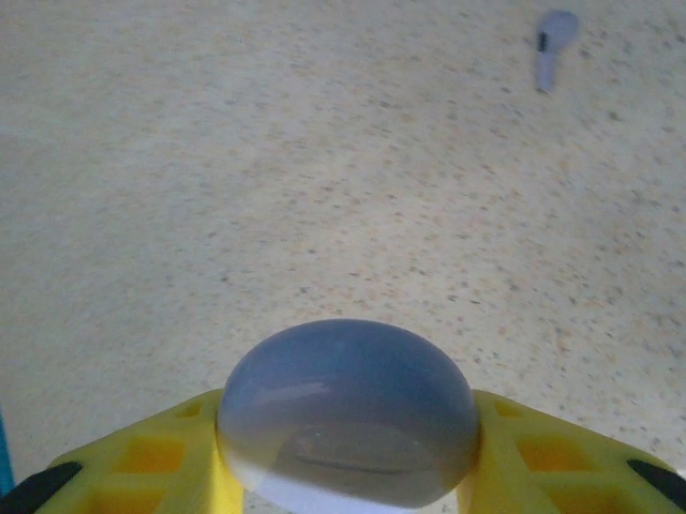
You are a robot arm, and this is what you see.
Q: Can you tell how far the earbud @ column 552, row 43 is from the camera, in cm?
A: ~18.2 cm
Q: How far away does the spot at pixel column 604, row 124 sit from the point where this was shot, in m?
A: ~0.183 m
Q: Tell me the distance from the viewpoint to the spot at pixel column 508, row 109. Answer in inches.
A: ~8.0 in
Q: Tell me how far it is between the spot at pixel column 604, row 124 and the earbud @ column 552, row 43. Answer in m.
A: ~0.042 m
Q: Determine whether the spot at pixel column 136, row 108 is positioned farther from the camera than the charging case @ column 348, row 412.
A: yep
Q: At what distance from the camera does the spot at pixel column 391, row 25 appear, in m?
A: ~0.230 m
